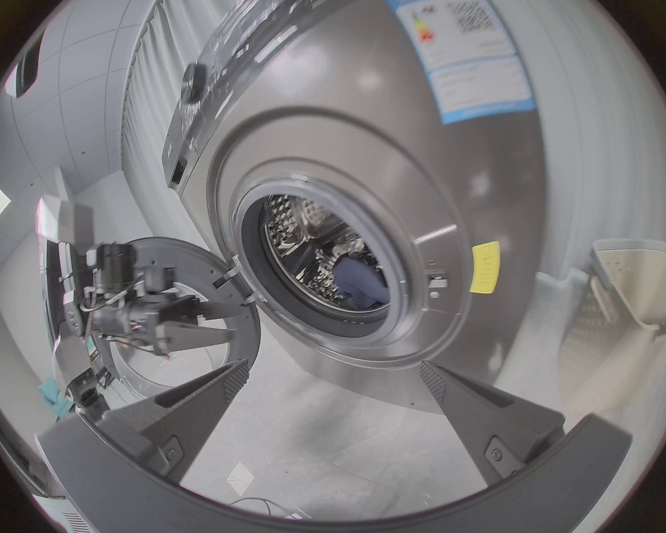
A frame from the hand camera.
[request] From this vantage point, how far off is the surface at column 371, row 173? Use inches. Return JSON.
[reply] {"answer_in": 5.9}
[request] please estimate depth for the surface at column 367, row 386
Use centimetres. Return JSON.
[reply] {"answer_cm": 45.2}
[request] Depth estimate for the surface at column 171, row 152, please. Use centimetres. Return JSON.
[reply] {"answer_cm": 26.6}
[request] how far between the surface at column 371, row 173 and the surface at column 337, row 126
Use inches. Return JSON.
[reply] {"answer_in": 1.9}
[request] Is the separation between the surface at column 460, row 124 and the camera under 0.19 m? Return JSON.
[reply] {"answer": true}
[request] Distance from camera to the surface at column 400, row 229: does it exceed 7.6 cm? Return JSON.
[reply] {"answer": true}
